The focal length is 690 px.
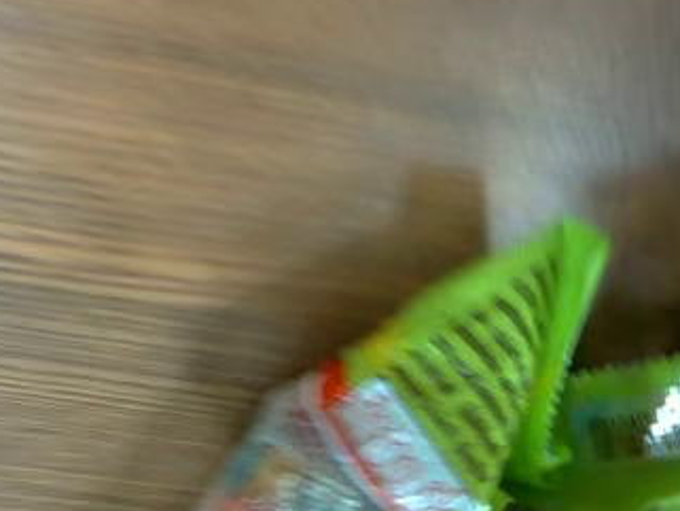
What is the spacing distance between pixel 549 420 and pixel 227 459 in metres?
0.077

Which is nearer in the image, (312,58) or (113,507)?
(312,58)

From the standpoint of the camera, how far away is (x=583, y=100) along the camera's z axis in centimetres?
16.6

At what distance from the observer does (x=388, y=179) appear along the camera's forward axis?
16.0 centimetres

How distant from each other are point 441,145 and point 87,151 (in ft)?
0.255

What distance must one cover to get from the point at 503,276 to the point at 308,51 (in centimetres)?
6.2

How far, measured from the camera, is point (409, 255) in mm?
168

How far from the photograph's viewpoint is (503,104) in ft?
0.528

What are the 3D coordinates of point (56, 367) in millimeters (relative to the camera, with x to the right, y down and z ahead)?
(-67, 27, 154)

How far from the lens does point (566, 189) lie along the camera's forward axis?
0.566ft

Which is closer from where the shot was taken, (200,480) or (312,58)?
(312,58)

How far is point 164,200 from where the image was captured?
0.484 ft

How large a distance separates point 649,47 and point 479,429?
0.300ft

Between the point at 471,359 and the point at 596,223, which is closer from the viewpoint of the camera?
the point at 471,359

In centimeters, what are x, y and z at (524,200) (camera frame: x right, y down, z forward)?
(4.2, -1.3, 17.0)

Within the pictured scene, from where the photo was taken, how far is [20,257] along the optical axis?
0.469 feet

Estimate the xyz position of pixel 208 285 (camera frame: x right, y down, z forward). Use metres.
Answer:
(-0.031, 0.007, 0.157)

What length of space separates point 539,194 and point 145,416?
0.355ft

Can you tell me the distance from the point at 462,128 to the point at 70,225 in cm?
8.9

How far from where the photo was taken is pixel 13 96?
0.132 m

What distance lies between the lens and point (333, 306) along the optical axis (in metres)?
0.167
